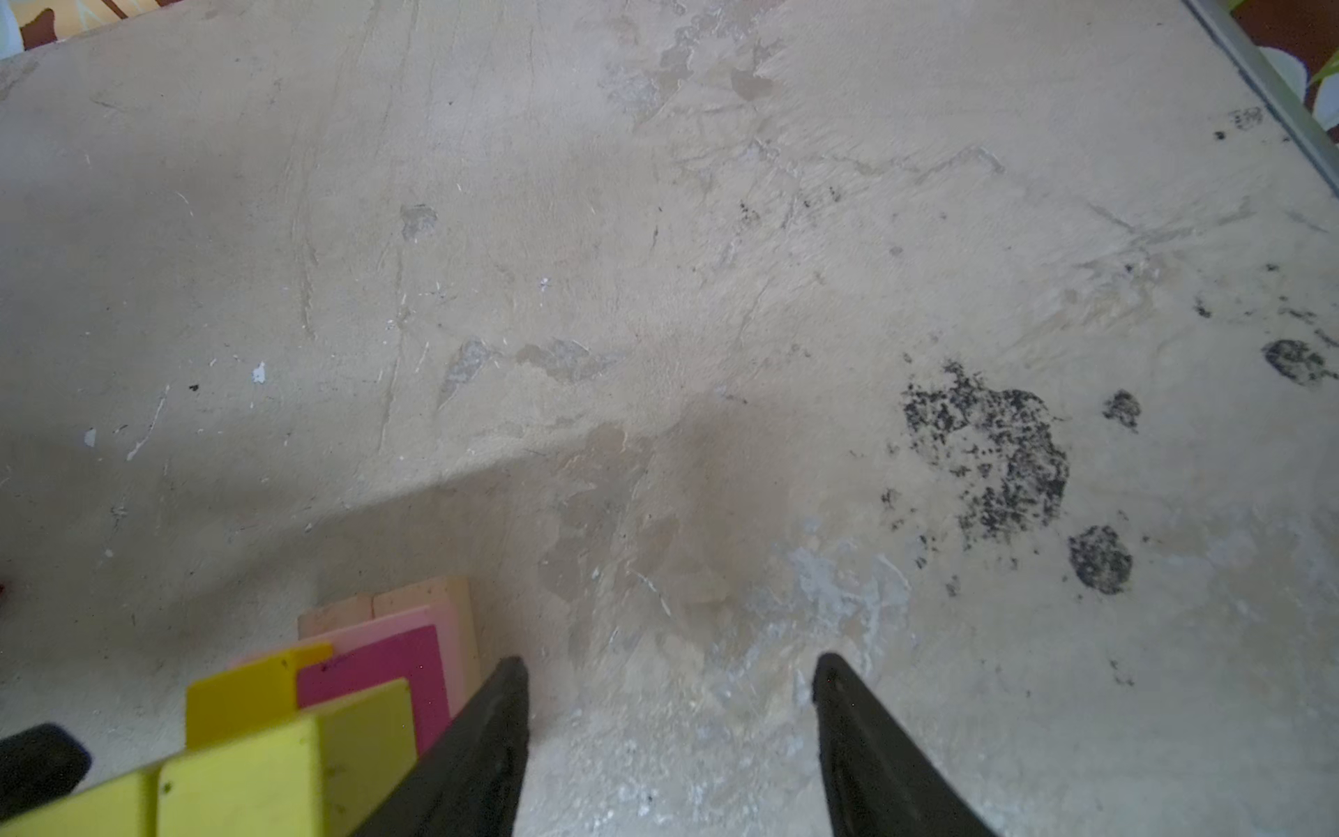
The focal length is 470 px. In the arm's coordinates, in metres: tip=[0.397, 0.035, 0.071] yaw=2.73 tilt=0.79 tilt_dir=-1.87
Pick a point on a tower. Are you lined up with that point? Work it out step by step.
Tower: pixel (361, 674)
Going straight down, the gripper lands at: (682, 647)
Gap right in the image ≈ -0.075 m
Gap up in the image ≈ -0.001 m
Image right, in the arm's axes = (cos(yaw), sin(yaw)) = (cos(2.73), sin(2.73)) = (-0.916, 0.400)
Image up, in the arm's axes = (-sin(yaw), cos(yaw)) = (-0.400, -0.916)
Move = gap right × image right + gap up × image up = -0.075 × (-0.916, 0.400) + (-0.001) × (-0.400, -0.916) = (0.069, -0.029) m
New position = tip + move = (0.397, 0.035) + (0.069, -0.029) = (0.466, 0.006) m
Distance to move = √(0.069² + (-0.029)²) = 0.075 m
Lined up (within 0.02 m)? 0.075 ≥ 0.02, so no
